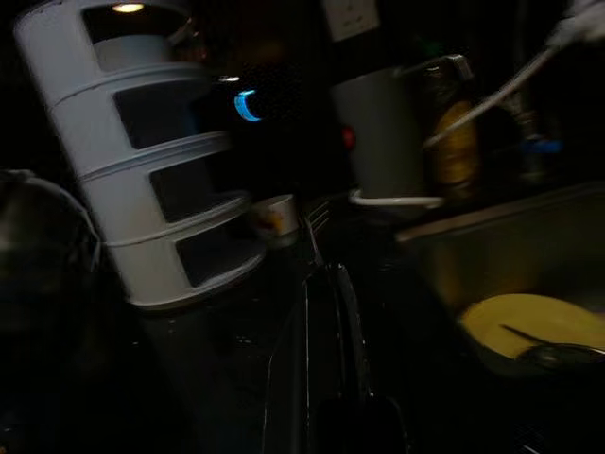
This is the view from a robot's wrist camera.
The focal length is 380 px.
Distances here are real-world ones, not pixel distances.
Give me the direct distance from the spot at pixel [370, 88] to the spot at pixel [279, 350].

Best guess: 20.4 inches.

Give the pixel coordinates of a yellow plate. If it isn't there, say "n/a".

[529, 327]

Check whether the distance from the camera to the spot at pixel [287, 374] exceeds 4.3 inches. Reply YES or NO.

NO

